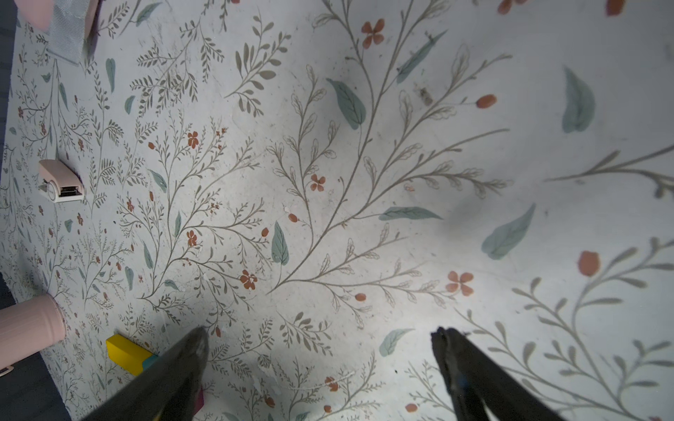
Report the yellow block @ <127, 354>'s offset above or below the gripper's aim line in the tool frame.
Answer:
down 21.5 centimetres
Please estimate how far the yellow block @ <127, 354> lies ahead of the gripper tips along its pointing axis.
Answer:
13.3 centimetres
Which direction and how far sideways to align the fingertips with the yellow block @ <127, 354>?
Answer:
left 26.8 centimetres
